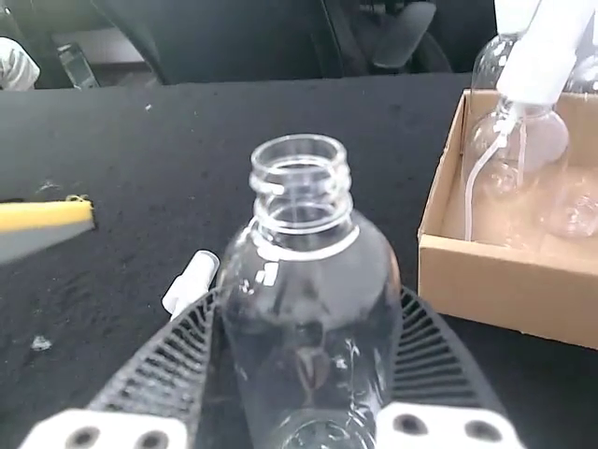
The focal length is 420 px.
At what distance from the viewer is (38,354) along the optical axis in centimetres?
25.3

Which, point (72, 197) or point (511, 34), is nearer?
point (511, 34)

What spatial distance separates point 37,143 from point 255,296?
16.92 inches

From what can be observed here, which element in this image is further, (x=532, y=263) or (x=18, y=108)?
(x=18, y=108)

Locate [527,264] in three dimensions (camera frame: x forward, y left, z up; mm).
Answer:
(172, -94, -18)

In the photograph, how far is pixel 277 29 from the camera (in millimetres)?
669

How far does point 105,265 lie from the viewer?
0.295m

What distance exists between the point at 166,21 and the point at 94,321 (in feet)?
1.878

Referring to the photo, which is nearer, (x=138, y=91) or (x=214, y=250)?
(x=214, y=250)

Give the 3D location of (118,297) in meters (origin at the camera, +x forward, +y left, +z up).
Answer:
(0.271, 0.112, -0.049)

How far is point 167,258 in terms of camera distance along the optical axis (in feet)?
0.941

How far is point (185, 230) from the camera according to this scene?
0.302 meters

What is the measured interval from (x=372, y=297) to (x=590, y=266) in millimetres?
117

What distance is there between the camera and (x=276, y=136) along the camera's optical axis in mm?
362

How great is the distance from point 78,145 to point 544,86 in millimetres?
399

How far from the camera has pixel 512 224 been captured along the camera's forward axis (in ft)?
0.801

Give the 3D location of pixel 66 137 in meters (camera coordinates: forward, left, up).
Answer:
(0.429, 0.229, 0.083)

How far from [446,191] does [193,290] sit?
6.21 inches

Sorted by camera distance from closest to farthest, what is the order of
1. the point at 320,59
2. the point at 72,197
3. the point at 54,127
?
the point at 72,197 < the point at 54,127 < the point at 320,59

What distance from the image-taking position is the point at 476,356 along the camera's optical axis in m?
0.202

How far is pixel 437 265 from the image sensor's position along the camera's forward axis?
0.633 ft

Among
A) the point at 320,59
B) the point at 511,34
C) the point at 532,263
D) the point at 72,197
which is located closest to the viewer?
the point at 532,263

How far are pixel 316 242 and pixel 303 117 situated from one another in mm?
295
